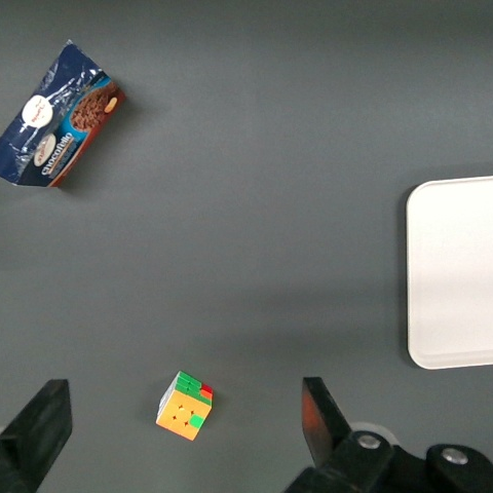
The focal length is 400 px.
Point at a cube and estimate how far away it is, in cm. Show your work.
Pixel: (184, 405)
Opposite edges: (172, 431), (198, 380)
Apparent size = sqrt((198 - 172)**2 + (431 - 380)**2) = 57 px
Actual size ~ 7.5 cm
Depth = focal length * actual size / apparent size = 400 * 7.5 / 57 = 52.6 cm
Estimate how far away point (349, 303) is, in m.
0.561
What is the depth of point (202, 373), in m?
0.574
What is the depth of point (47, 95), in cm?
39.9
